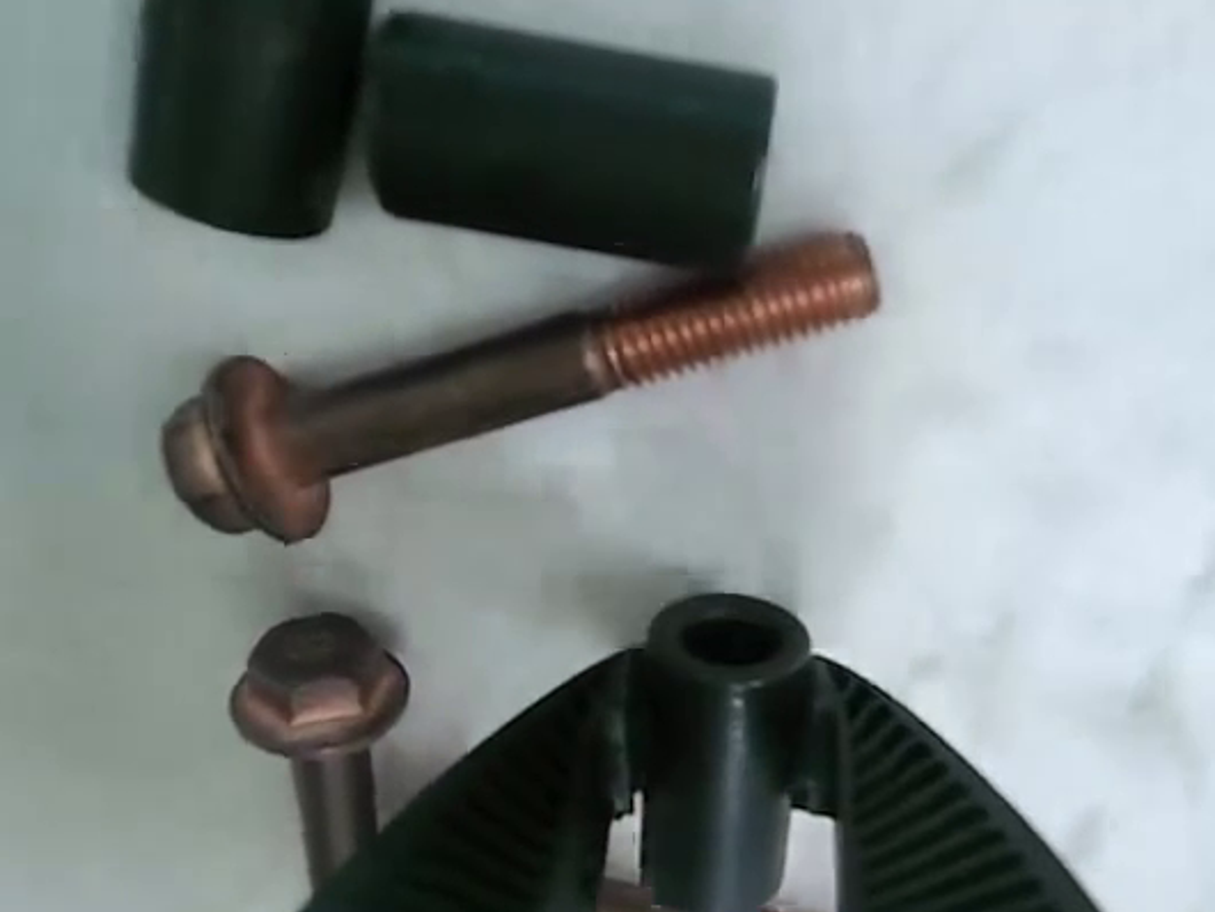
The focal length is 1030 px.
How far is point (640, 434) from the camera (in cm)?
11.9
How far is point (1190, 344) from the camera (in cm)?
11.2
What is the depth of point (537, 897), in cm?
9.2
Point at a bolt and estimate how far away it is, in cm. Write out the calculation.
Position in the image: (521, 379)
Edges: (168, 470), (858, 320)
Span in pixels = sqrt((858 - 168)**2 + (470 - 320)**2) = 706 px
True span ~ 7.8 cm
Distance = focal length * true span / span in pixels = 1030 * 7.8 / 706 = 11.4 cm
